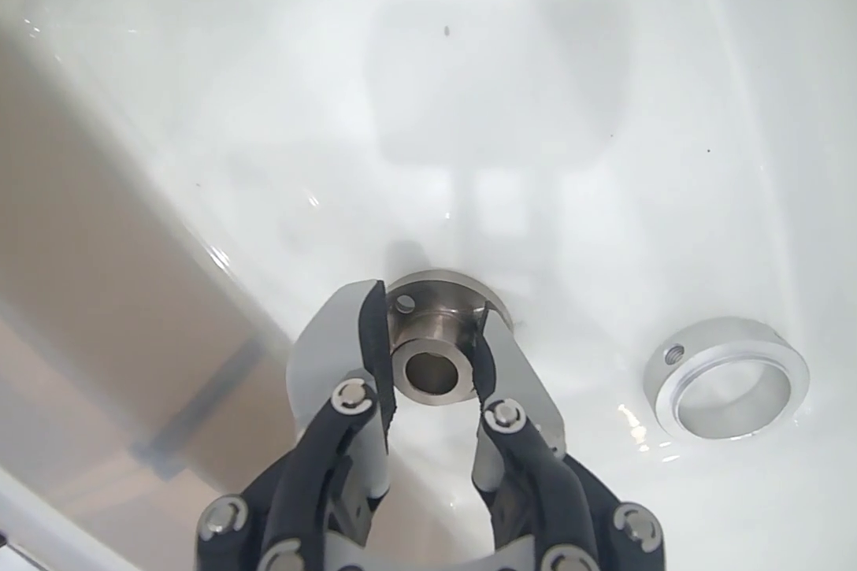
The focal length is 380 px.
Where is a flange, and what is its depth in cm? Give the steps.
Pixel: (435, 309)
Edge pixels: (444, 270), (457, 401)
Apparent span = √((457 - 444)² + (401 - 270)²) = 132 px
Real span ≈ 4.8 cm
Distance from the camera = focal length × real span / apparent span = 380 × 4.8 / 132 = 13.8 cm
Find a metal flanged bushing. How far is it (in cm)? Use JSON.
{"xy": [721, 376], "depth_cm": 13.4}
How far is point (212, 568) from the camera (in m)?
0.06
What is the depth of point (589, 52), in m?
0.10
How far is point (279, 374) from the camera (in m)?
0.16
